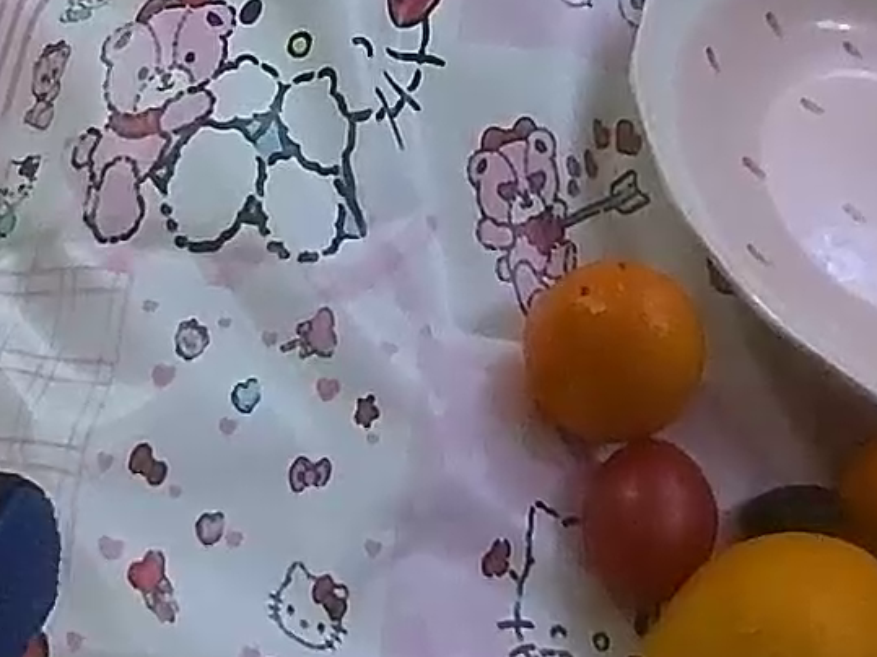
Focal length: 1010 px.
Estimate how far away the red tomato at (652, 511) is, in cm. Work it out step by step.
Real size ≈ 3.4 cm
Endpoints: (592, 571), (698, 466)
Size in pixels = √((698 − 592)² + (571 − 466)²) = 149 px
Distance = focal length × real size ÷ size in pixels = 1010 × 3.4 ÷ 149 = 23.0 cm
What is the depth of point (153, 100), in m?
0.26
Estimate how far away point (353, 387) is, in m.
0.23
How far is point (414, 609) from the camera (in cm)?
20.4
